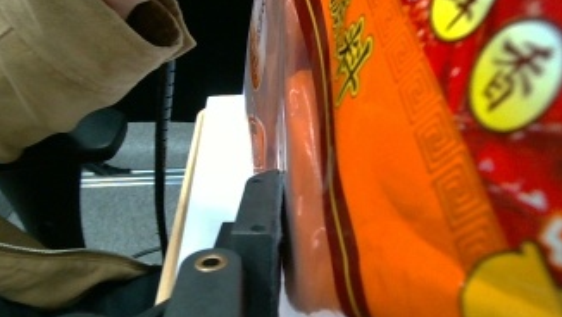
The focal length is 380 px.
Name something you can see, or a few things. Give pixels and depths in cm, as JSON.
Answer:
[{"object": "bag", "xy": [462, 181], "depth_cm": 5.0}]

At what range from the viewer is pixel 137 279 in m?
0.384

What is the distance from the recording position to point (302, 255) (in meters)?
0.088

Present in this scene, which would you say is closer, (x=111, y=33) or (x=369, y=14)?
(x=369, y=14)

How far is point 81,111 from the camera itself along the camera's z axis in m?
0.280

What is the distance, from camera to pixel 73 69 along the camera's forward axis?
24.3 centimetres

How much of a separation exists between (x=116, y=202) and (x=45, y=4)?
118.2 centimetres

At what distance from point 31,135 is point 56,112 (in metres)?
0.043

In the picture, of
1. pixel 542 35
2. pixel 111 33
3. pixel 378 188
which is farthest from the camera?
pixel 111 33

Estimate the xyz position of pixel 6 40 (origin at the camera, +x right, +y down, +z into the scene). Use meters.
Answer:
(-0.168, -0.072, 0.237)

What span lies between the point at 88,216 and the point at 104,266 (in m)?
1.008

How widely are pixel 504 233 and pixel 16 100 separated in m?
0.307

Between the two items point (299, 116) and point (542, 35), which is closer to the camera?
point (542, 35)

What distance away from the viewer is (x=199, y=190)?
353 millimetres

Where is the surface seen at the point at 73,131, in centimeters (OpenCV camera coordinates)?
(-21.0, -2.7, 38.6)

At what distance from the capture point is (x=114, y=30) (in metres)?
0.229

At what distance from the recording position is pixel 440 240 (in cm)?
5.3

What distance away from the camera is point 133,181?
54.35 inches
